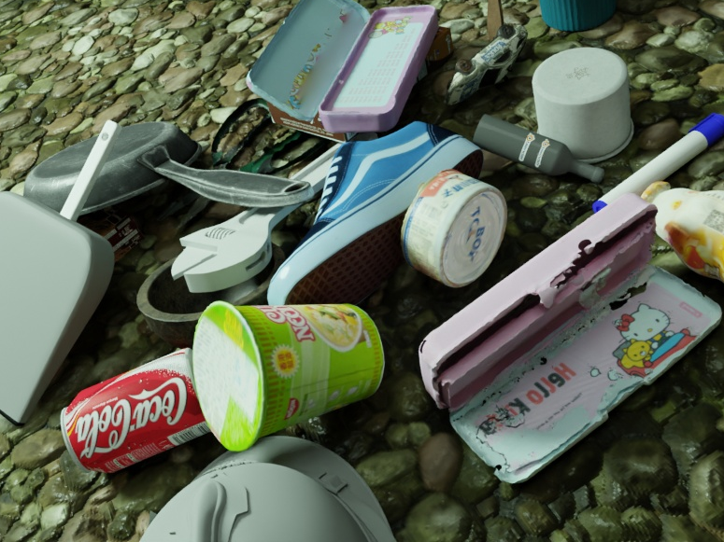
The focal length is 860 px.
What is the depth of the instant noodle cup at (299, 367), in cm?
59.3
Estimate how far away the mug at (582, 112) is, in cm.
76.3
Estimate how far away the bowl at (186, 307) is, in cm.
69.2
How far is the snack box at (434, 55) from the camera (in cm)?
89.3
